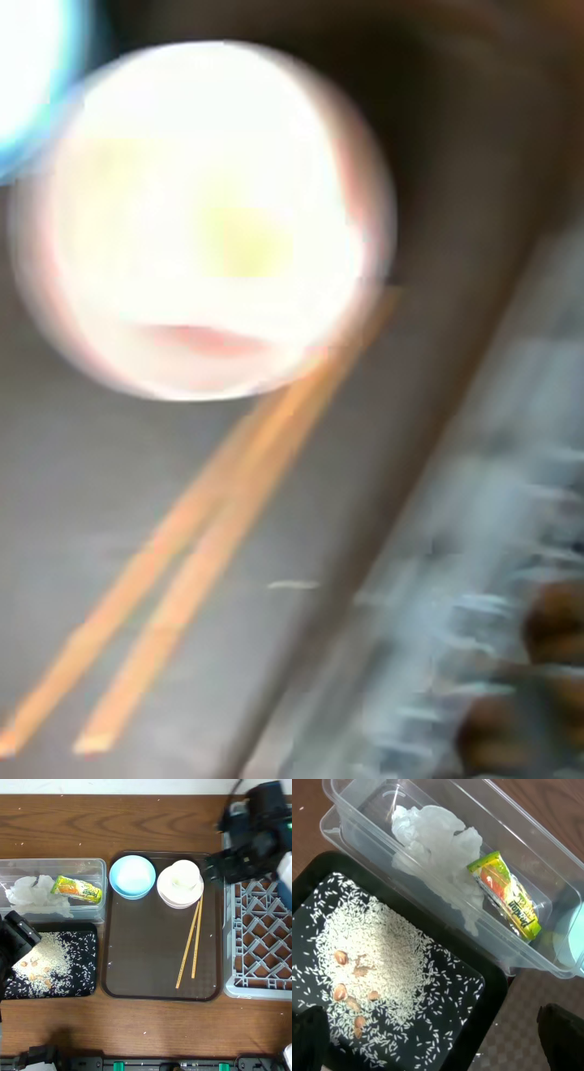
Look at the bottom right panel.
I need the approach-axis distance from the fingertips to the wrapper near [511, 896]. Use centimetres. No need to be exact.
28 centimetres
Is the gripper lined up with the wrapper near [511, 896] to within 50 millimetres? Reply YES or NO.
NO
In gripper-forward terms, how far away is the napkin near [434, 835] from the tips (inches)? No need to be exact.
11 inches
